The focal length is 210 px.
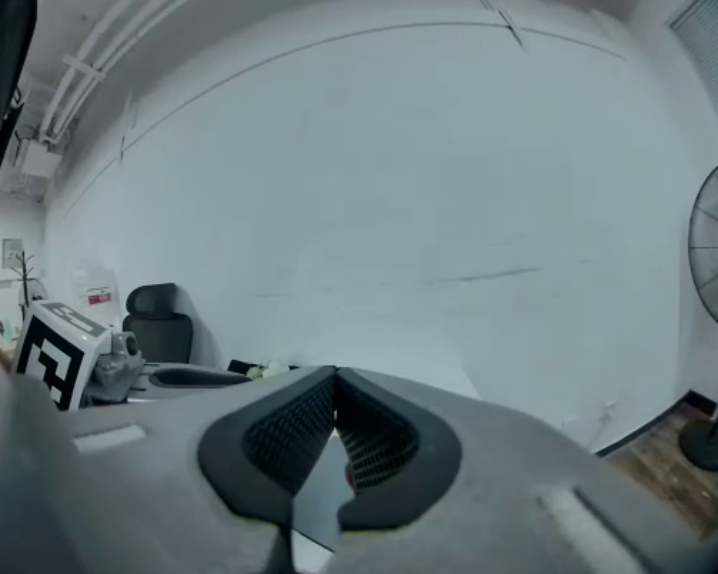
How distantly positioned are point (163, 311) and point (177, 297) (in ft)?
0.336

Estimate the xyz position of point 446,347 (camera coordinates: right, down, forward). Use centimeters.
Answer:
(29.4, 20.7, 70.9)

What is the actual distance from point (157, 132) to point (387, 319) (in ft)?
5.272

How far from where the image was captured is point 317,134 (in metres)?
0.656

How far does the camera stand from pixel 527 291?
64.3 centimetres

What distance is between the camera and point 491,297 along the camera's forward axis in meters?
0.664

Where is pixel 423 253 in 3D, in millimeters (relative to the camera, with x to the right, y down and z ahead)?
(206, -105, 675)

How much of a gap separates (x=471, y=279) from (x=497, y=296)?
108 millimetres

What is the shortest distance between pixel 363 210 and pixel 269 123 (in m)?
0.539

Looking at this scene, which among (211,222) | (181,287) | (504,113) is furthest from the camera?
(181,287)

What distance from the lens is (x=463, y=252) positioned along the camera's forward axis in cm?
65.7

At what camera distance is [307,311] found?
760 mm

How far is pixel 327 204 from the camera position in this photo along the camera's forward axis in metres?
0.692

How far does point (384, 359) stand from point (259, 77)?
1.288 m

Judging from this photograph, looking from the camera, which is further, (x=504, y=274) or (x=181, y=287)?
(x=181, y=287)

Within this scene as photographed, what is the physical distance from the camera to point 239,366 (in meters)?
0.791

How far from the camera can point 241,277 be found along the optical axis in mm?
780

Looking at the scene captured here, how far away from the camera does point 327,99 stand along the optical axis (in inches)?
24.73

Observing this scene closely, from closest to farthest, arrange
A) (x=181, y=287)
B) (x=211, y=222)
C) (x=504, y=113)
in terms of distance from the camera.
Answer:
(x=504, y=113)
(x=211, y=222)
(x=181, y=287)

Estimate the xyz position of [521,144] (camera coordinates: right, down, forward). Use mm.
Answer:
(579, -471, 568)

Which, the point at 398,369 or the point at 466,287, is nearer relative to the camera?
the point at 466,287

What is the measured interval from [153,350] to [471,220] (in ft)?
4.736

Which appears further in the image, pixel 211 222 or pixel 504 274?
pixel 211 222
